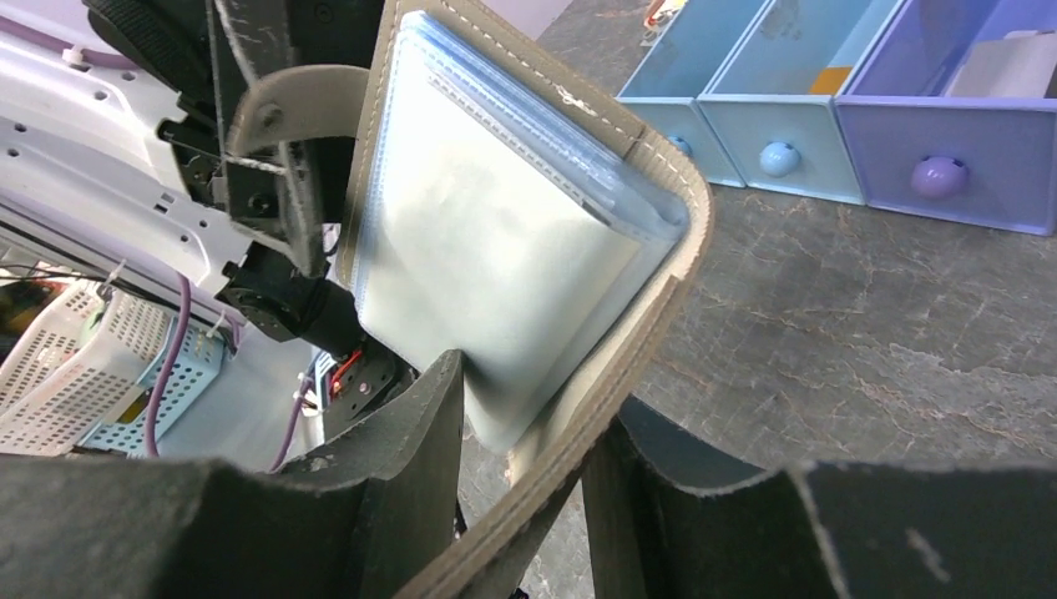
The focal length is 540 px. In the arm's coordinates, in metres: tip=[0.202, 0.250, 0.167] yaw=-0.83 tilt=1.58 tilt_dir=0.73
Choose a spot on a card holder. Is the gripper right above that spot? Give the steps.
Card holder: pixel (666, 271)
Going straight down, the gripper lands at: (520, 361)
Offset right in the image ≈ 0.055 m
Offset up in the image ≈ -0.017 m (as if seen from straight overhead; perspective puts the point's pixel above the landing spot)
Image right, in the arm's axes = (cos(yaw), sin(yaw)) = (cos(-0.83), sin(-0.83)) = (0.675, -0.738)
Image up, in the arm's axes = (-sin(yaw), cos(yaw)) = (0.738, 0.675)
Move = offset right × image right + offset up × image up = 0.055 × (0.675, -0.738) + (-0.017) × (0.738, 0.675) = (0.025, -0.052) m
Target = tip + move = (0.202, 0.250) + (0.025, -0.052) = (0.227, 0.198) m
Distance to move = √(0.025² + (-0.052)²) = 0.058 m
Lined up (within 0.02 m)? 0.058 ≥ 0.02, so no
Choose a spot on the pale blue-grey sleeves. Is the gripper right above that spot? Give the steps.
Pale blue-grey sleeves: pixel (486, 238)
Going straight down, the gripper lands at: (520, 361)
Offset right in the image ≈ 0.020 m (as if seen from straight overhead; perspective puts the point's pixel left of the landing spot)
Offset up in the image ≈ 0.003 m
Image right, in the arm's axes = (cos(yaw), sin(yaw)) = (cos(-0.83), sin(-0.83)) = (0.675, -0.738)
Image up, in the arm's axes = (-sin(yaw), cos(yaw)) = (0.738, 0.675)
Move = offset right × image right + offset up × image up = 0.020 × (0.675, -0.738) + 0.003 × (0.738, 0.675) = (0.016, -0.013) m
Target = tip + move = (0.202, 0.250) + (0.016, -0.013) = (0.218, 0.237) m
Distance to move = √(0.016² + (-0.013)²) = 0.021 m
Lined up (within 0.02 m)? 0.021 ≥ 0.02, so no
